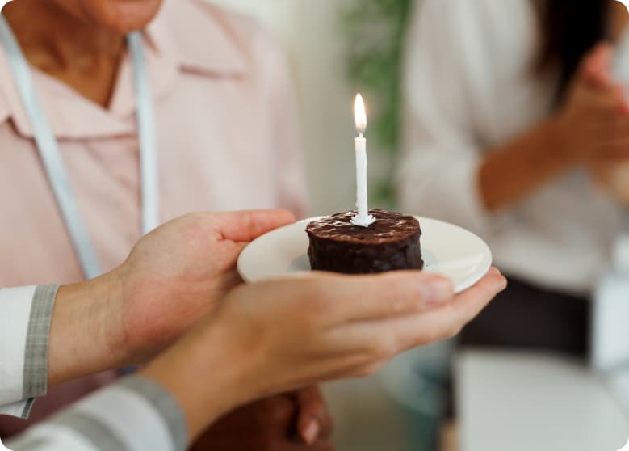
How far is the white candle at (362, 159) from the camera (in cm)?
38.6
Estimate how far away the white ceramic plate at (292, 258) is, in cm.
42.2
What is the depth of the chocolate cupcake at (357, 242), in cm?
40.4
